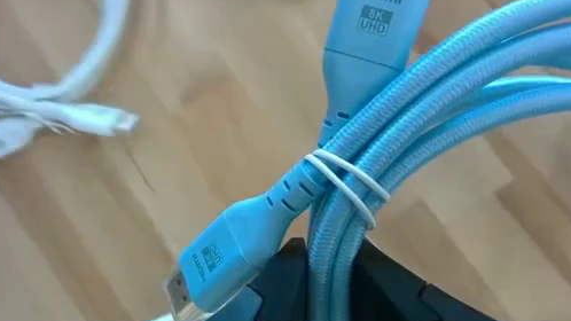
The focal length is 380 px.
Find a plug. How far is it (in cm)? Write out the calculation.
Pixel: (5, 136)
Opposite edges: (0, 120), (15, 150)
Span in the image = √((15 − 0)² + (150 − 120)²) = 34 px
Real span ≈ 1.9 cm
Depth = focal length × real span ÷ span in the image = 380 × 1.9 ÷ 34 = 21.2 cm
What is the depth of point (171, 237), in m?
0.22
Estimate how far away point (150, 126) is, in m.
0.22
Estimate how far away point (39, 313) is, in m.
0.23
